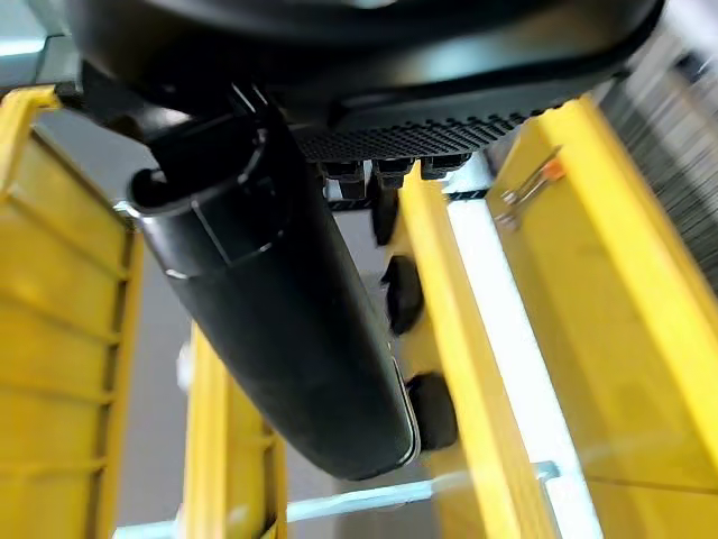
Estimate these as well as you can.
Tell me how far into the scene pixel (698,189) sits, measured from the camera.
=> The camera is 61.3 cm from pixel (698,189).
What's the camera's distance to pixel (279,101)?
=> Approximately 5.4 cm.
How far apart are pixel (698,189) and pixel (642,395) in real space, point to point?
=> The distance is about 38.9 cm.
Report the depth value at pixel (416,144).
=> It's roughly 8.1 cm from the lens.
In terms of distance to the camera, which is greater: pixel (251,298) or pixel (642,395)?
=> It's pixel (642,395).
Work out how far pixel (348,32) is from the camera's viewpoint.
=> About 4.5 cm from the camera.
